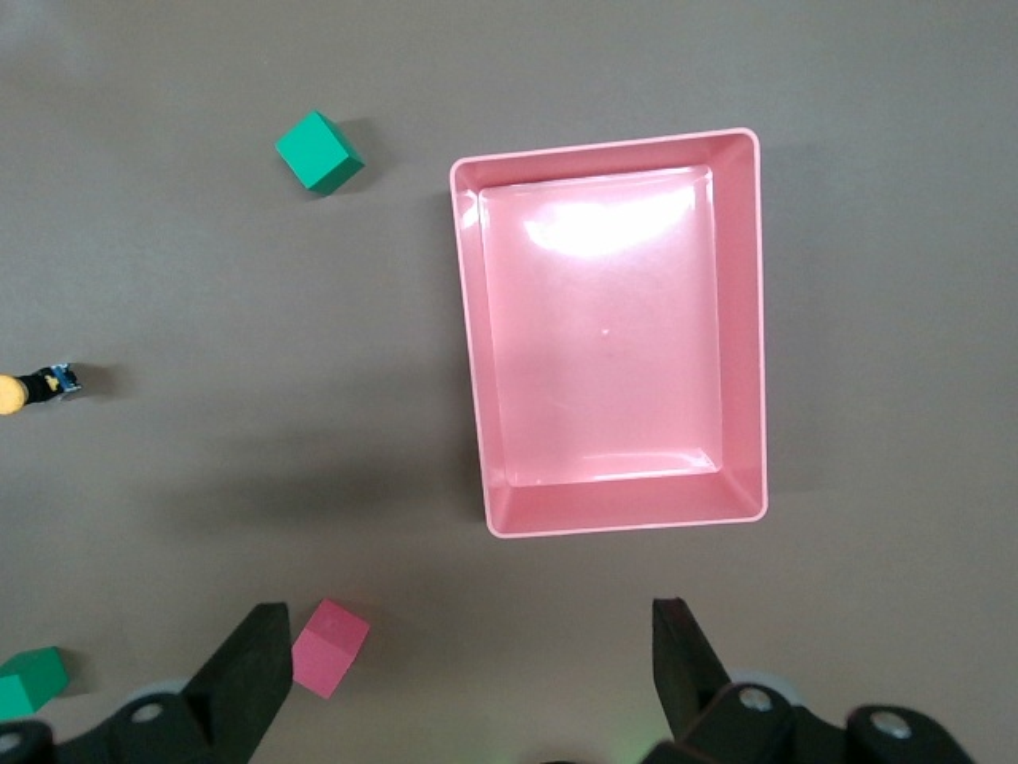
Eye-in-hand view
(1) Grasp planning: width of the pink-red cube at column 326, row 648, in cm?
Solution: 5.8 centimetres
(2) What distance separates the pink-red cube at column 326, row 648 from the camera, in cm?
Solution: 62.1 centimetres
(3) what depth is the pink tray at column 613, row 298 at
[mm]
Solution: 594 millimetres
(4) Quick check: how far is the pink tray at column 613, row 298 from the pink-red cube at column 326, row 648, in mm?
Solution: 453 millimetres
